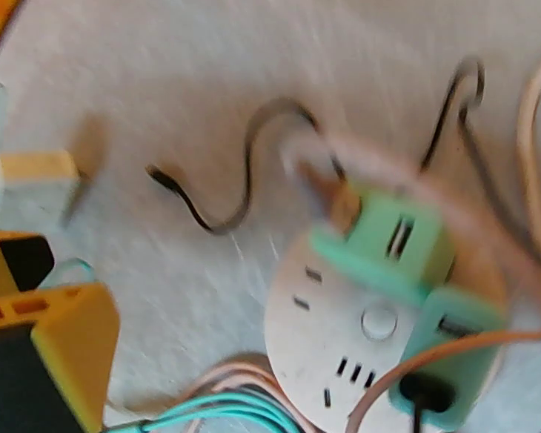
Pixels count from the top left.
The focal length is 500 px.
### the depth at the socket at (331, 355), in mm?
193 millimeters

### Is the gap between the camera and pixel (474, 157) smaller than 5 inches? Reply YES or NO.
NO

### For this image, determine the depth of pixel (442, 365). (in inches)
5.1 inches

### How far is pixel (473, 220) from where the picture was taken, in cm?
20.9 centimeters

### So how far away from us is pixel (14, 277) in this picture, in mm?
181 millimeters

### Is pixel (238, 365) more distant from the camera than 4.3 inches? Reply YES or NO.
YES

